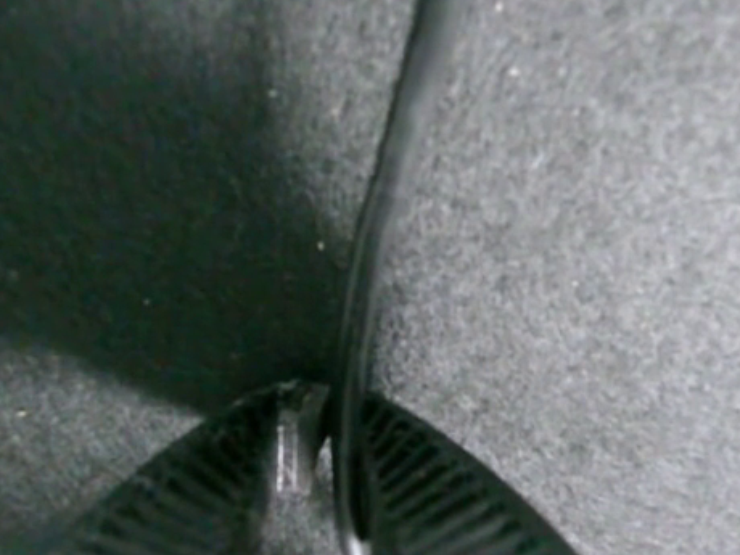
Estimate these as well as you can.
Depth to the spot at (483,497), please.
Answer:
9.8 centimeters.
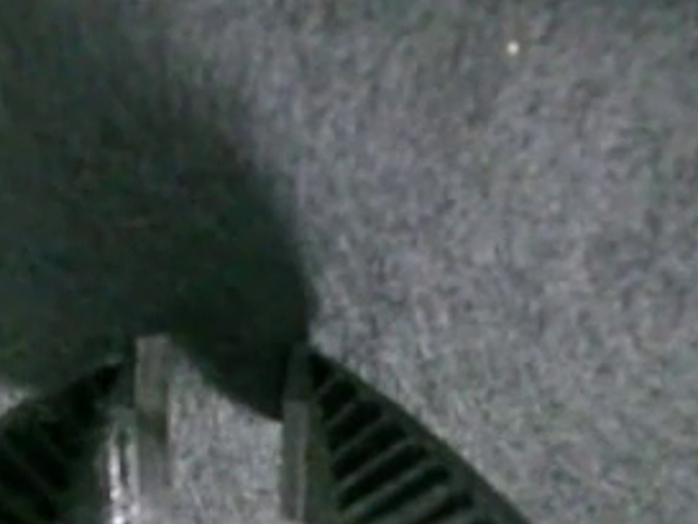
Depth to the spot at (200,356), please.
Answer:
12.8 centimeters.
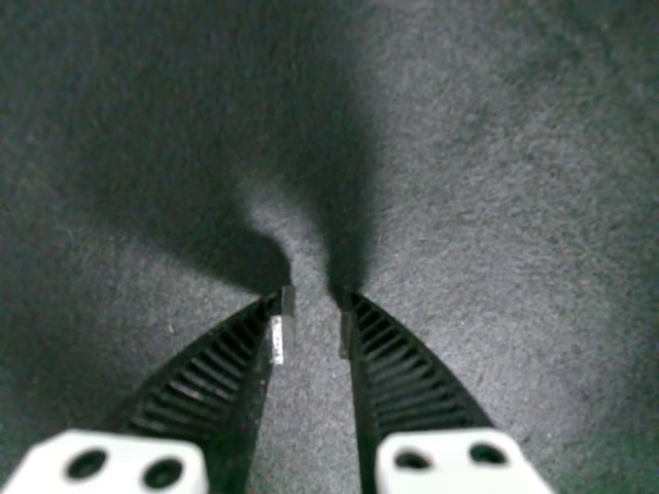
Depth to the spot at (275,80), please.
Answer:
10.5 centimeters.
